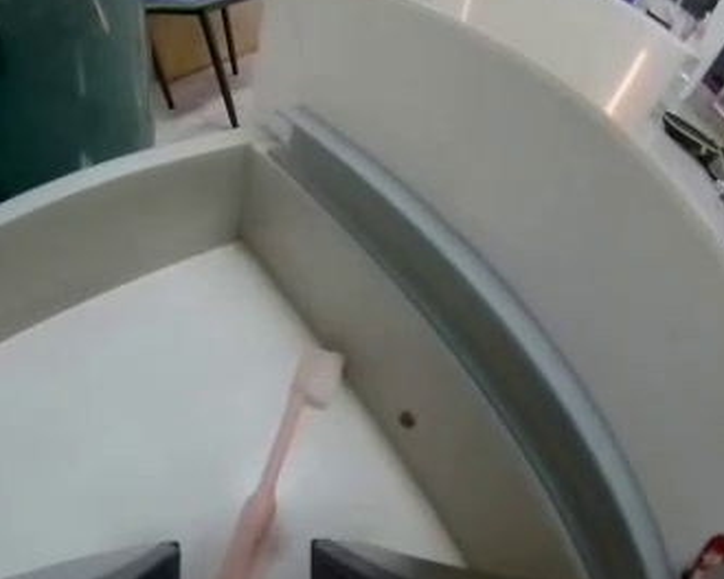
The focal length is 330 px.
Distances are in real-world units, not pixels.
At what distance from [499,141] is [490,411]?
0.076 metres

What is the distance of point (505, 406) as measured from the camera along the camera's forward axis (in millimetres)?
101

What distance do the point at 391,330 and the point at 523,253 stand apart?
0.050m

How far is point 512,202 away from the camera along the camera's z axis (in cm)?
9.7

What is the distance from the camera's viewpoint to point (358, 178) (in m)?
0.117

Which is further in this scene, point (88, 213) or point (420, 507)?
point (420, 507)

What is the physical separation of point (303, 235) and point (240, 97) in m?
1.348

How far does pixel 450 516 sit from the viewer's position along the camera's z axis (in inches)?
4.76

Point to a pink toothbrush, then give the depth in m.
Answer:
(268, 485), 0.106 m

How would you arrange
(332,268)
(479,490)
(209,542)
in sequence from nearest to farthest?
(209,542) → (479,490) → (332,268)

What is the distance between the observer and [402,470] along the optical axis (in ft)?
0.435

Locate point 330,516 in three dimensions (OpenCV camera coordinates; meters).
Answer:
(-0.007, 0.086, 0.109)

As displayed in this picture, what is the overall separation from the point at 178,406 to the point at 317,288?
7.9 centimetres

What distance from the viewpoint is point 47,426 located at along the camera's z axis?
0.080m

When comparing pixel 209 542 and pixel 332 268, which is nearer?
pixel 209 542

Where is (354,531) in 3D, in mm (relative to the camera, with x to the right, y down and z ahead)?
(3, 93, 109)

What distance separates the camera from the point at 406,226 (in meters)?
0.110

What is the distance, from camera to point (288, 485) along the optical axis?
0.110m
